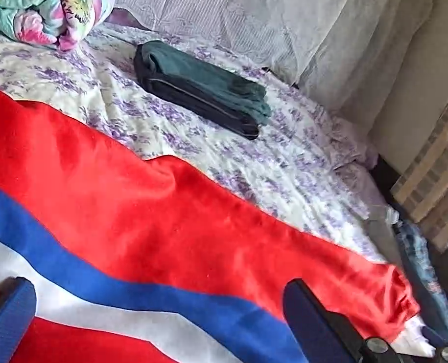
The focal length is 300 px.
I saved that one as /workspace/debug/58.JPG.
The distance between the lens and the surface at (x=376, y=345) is 7.1 centimetres.
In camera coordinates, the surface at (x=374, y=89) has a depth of 103.6 centimetres.
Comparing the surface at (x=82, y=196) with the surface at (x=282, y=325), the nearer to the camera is the surface at (x=82, y=196).
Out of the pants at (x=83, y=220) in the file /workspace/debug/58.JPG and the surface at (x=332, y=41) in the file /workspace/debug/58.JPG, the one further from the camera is the surface at (x=332, y=41) in the file /workspace/debug/58.JPG.
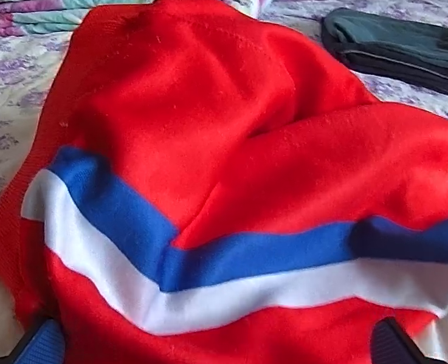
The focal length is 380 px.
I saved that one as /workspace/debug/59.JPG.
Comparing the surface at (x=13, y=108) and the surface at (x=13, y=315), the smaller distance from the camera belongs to the surface at (x=13, y=315).
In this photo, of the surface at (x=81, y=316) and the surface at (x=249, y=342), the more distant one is the surface at (x=249, y=342).
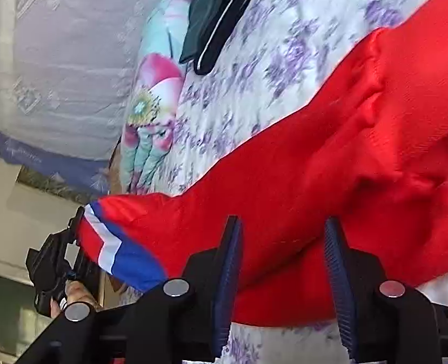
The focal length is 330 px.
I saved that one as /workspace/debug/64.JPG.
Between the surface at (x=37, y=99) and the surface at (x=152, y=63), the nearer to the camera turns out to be the surface at (x=152, y=63).
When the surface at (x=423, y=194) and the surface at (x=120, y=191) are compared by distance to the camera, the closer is the surface at (x=423, y=194).
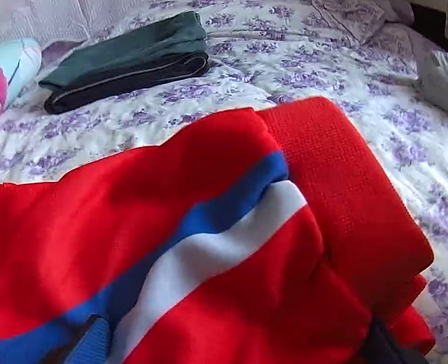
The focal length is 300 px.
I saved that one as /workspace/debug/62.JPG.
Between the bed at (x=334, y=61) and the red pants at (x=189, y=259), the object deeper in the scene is the bed.
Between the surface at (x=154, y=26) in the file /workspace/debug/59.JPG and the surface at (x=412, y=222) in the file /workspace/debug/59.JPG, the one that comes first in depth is the surface at (x=154, y=26) in the file /workspace/debug/59.JPG.
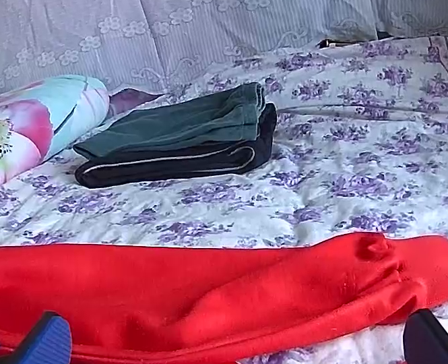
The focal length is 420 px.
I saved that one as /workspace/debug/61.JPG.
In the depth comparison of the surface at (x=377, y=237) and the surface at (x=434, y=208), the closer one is the surface at (x=377, y=237).
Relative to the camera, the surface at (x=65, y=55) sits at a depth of 87.9 centimetres.
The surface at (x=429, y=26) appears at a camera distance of 71.0 centimetres.
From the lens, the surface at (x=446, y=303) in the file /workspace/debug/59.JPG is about 13.7 centimetres away.
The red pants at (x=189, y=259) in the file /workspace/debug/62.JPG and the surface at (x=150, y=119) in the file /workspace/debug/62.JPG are 23.5 centimetres apart.
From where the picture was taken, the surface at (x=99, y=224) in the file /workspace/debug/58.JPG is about 15.0 centimetres away.
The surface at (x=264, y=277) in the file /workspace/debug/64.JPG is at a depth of 19.8 centimetres.
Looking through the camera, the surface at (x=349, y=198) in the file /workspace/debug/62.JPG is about 9.9 centimetres away.
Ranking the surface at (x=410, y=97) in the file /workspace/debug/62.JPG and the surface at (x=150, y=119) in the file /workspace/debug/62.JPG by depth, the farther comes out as the surface at (x=410, y=97) in the file /workspace/debug/62.JPG.
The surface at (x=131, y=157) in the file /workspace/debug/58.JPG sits 18.9 centimetres from the camera.
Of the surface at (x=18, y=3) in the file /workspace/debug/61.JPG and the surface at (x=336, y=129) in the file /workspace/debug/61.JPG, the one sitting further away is the surface at (x=18, y=3) in the file /workspace/debug/61.JPG.
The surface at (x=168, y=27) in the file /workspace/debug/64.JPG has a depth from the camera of 76.8 centimetres.
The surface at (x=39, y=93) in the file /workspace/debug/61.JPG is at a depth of 71.5 centimetres.
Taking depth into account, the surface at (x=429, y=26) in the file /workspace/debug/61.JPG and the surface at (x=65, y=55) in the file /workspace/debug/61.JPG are 78.9 centimetres apart.
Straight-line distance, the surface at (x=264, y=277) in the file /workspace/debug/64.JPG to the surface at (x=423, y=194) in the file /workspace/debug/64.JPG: 11.8 centimetres.
